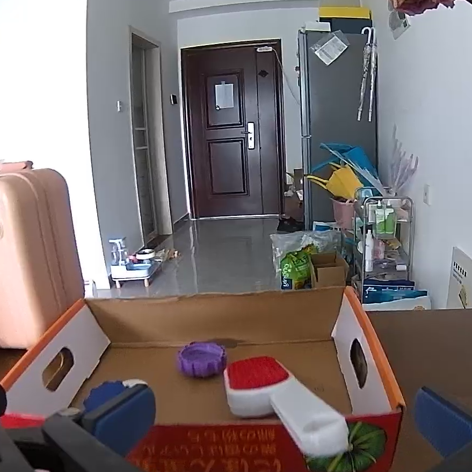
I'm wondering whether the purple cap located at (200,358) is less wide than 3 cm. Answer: No.
